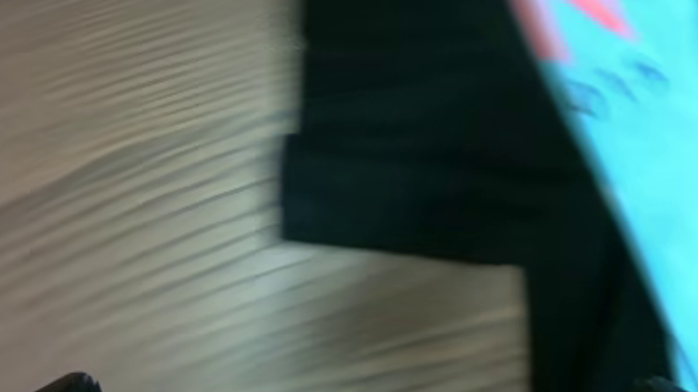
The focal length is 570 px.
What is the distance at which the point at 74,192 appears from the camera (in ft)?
0.87

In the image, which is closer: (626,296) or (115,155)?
(626,296)

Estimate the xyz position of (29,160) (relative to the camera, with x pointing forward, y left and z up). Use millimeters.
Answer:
(267, 148, 16)

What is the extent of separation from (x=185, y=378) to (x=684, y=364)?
0.22m

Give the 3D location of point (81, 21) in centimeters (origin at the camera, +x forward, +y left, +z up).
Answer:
(26.9, 12.5, 8.2)

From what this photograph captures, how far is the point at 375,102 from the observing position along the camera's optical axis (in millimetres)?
257

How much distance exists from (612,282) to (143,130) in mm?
221

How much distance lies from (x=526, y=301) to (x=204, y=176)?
15.7 centimetres

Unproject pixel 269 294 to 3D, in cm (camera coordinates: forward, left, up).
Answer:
(26.0, 3.6, -4.5)

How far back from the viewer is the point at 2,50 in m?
0.27

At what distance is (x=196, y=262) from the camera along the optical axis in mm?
262

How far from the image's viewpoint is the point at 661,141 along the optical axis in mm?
246

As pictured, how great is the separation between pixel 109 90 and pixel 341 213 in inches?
4.82

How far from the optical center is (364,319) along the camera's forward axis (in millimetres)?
258

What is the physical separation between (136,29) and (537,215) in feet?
0.66

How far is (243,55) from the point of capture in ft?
0.87

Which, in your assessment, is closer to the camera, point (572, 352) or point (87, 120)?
point (572, 352)

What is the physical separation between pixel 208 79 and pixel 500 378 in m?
0.19

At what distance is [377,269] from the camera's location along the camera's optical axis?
0.26 m

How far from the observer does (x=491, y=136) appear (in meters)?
0.25
